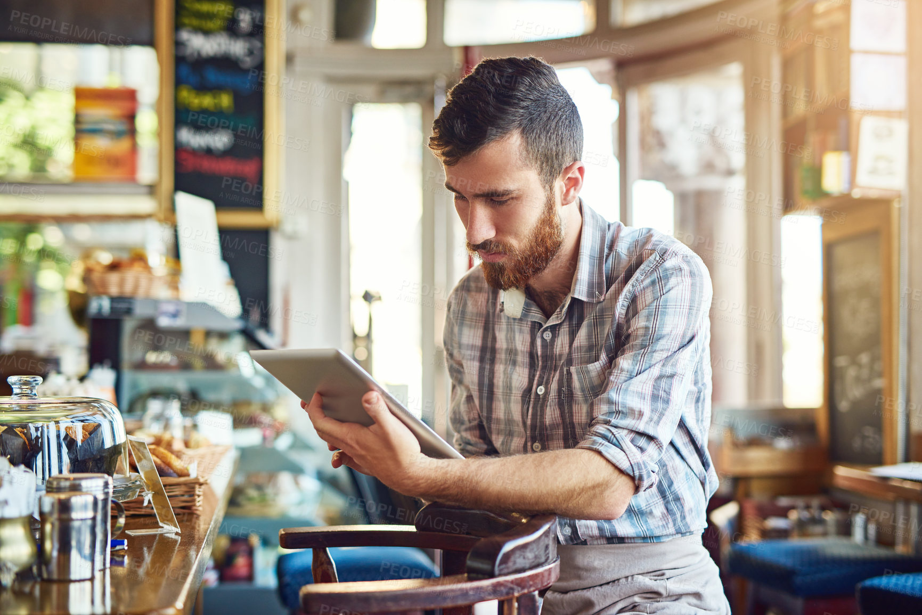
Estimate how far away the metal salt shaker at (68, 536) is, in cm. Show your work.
Edge pixels: (68, 491), (68, 580)
Actual size ~ 10.1 cm
Size in pixels = 580 - 491 = 89 px
Focal length ~ 800 px
Depth = focal length * actual size / size in pixels = 800 * 10.1 / 89 = 90.8 cm
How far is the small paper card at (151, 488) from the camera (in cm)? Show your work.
Edge pixels: (142, 437), (142, 534)
Actual size ~ 15.5 cm
Size in pixels = 534 - 437 = 97 px
Depth = focal length * actual size / size in pixels = 800 * 15.5 / 97 = 127.8 cm
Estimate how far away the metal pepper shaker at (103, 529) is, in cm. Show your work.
Edge pixels: (51, 475), (107, 567)
Actual size ~ 12.6 cm
Size in pixels = sqrt((107 - 51)**2 + (567 - 475)**2) = 108 px
Depth = focal length * actual size / size in pixels = 800 * 12.6 / 108 = 93.3 cm
